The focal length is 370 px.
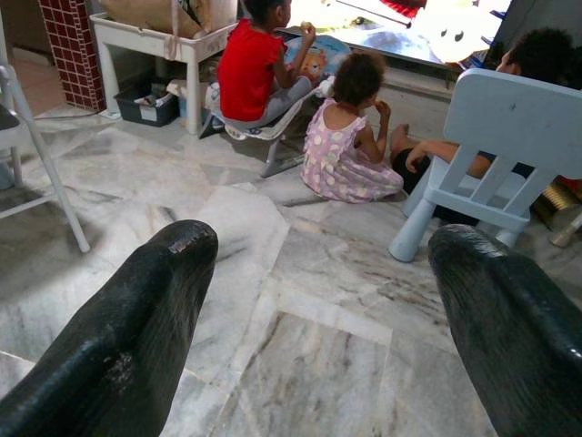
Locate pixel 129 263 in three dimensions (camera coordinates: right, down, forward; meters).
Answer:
(-0.035, 0.010, 0.079)

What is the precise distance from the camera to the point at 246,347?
0.905 meters

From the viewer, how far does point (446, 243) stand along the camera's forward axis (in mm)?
91

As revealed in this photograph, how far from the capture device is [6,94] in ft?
2.904

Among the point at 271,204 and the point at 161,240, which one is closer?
the point at 161,240

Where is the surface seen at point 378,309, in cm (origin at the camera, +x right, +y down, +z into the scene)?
(24.3, 26.8, 104.4)

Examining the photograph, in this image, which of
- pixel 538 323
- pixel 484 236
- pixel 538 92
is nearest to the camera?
pixel 538 323

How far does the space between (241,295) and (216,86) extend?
101.7 cm

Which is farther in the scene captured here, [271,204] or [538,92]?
[271,204]

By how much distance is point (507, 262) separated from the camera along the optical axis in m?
0.072

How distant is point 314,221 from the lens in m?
1.299

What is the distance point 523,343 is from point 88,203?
1360 millimetres

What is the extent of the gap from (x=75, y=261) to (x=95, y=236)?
0.352 ft

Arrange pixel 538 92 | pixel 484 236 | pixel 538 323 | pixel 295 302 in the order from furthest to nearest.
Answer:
pixel 295 302, pixel 538 92, pixel 484 236, pixel 538 323

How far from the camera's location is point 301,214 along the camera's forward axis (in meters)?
1.320

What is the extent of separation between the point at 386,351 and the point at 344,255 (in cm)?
33.8

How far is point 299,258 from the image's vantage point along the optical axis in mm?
1154

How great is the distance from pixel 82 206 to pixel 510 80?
126.7 centimetres

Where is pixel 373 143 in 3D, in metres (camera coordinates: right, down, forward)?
(0.293, -0.261, 1.344)

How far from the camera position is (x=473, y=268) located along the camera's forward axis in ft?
0.256

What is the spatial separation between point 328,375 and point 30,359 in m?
0.678

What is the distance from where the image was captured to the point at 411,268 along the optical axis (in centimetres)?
118.5
